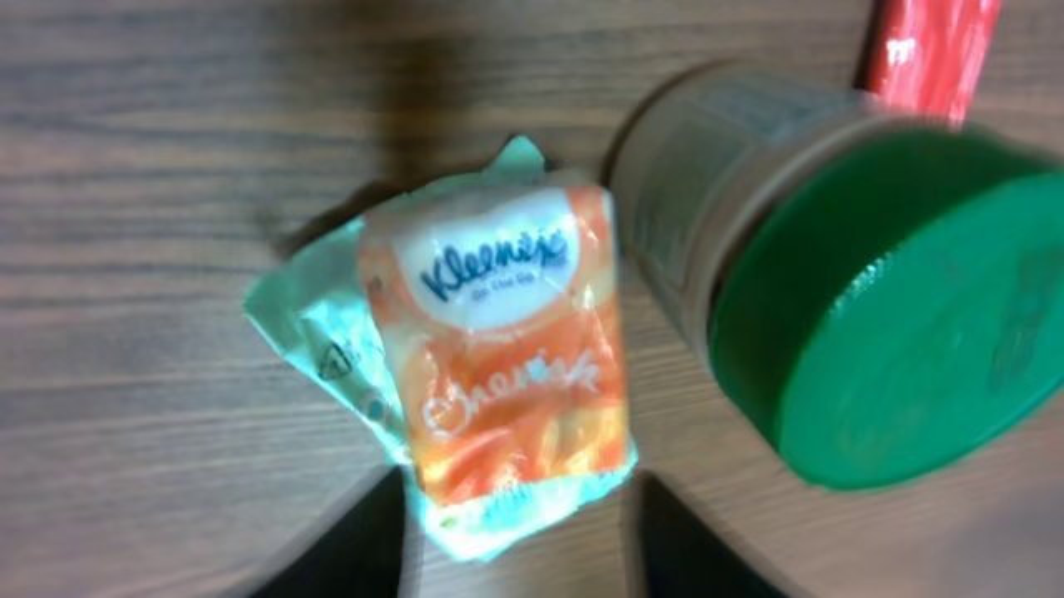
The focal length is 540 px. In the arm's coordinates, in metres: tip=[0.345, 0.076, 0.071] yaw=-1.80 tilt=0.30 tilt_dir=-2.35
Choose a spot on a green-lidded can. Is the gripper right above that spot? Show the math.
Green-lidded can: at (862, 304)
Where the gripper would land: (503, 418)
Gap right in the image: about 0.047 m
Gap up in the image: about 0.039 m
Image right, in the arm's axes = (cos(yaw), sin(yaw)) = (cos(-1.80), sin(-1.80)) = (-0.227, -0.974)
Image up, in the arm's axes = (-sin(yaw), cos(yaw)) = (0.974, -0.227)
Move = gap right * image right + gap up * image up = 0.047 * (-0.227, -0.974) + 0.039 * (0.974, -0.227) = (0.027, -0.055) m
New position = tip + move = (0.345, 0.076) + (0.027, -0.055) = (0.372, 0.021) m
Length of the move = sqrt(0.027^2 + (-0.055)^2) = 0.061 m
Lined up (within 0.02 m)? 0.061 >= 0.02, so no
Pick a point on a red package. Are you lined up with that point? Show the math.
Red package: at (936, 32)
Where the gripper would land: (503, 418)
Gap right in the image: about 0.124 m
Gap up in the image: about 0.063 m
Image right, in the arm's axes = (cos(yaw), sin(yaw)) = (cos(-1.80), sin(-1.80)) = (-0.227, -0.974)
Image up, in the arm's axes = (-sin(yaw), cos(yaw)) = (0.974, -0.227)
Move = gap right * image right + gap up * image up = 0.124 * (-0.227, -0.974) + 0.063 * (0.974, -0.227) = (0.033, -0.135) m
New position = tip + move = (0.345, 0.076) + (0.033, -0.135) = (0.378, -0.059) m
Length of the move = sqrt(0.033^2 + (-0.135)^2) = 0.139 m
Lined up (within 0.02 m)? 0.139 >= 0.02, so no
